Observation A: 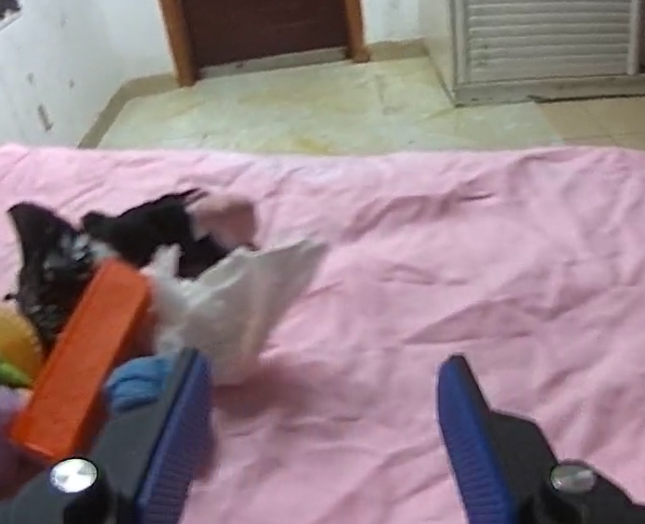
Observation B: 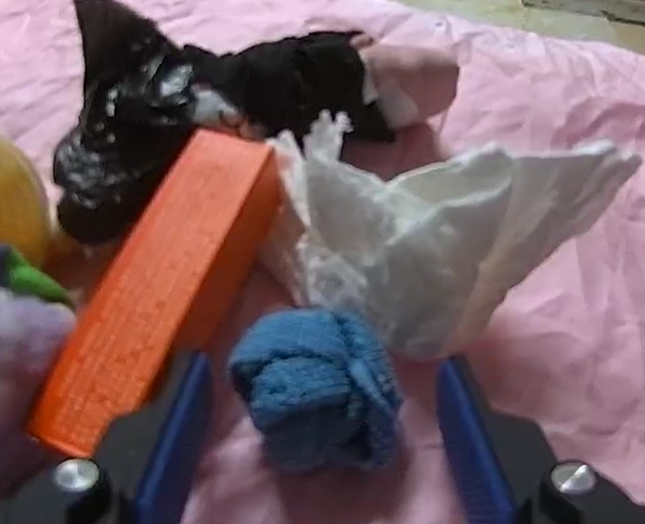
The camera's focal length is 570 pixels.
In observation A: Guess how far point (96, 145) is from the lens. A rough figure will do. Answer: 88 inches.
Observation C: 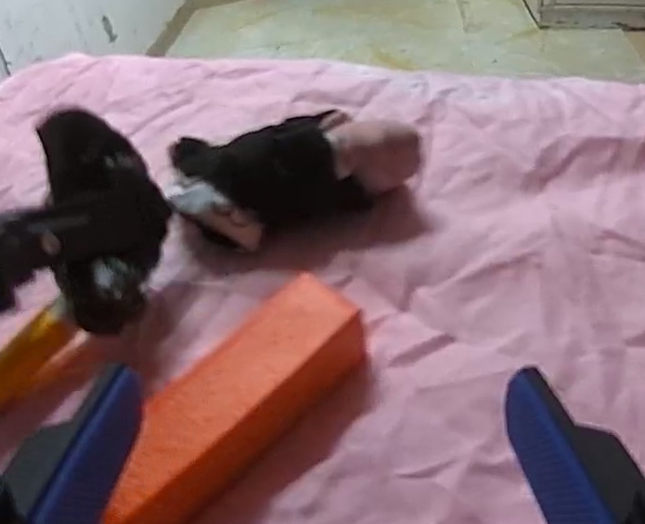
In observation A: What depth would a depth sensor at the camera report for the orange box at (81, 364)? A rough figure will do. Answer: 8 inches.
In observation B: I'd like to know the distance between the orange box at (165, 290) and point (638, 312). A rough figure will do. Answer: 5 inches.
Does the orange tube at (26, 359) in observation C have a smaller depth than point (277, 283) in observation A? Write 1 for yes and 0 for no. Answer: 1
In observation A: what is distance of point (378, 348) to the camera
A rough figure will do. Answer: 9 inches.
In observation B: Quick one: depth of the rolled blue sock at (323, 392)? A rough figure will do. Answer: 4 inches.
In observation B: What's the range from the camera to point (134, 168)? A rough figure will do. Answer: 6 inches.
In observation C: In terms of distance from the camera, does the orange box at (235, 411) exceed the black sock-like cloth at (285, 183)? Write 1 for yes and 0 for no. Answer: 0
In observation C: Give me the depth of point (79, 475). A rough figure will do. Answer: 3 inches.
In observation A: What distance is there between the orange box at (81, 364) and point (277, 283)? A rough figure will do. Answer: 3 inches.
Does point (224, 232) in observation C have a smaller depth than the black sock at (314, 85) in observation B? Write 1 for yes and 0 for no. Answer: 0
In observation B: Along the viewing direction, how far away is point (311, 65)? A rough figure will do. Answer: 7 inches.
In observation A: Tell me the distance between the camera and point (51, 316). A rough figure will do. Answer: 9 inches.
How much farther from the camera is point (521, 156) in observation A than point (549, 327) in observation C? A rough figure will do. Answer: 6 inches.
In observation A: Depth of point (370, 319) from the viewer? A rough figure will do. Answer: 9 inches.
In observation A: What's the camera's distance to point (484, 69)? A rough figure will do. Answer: 78 inches.
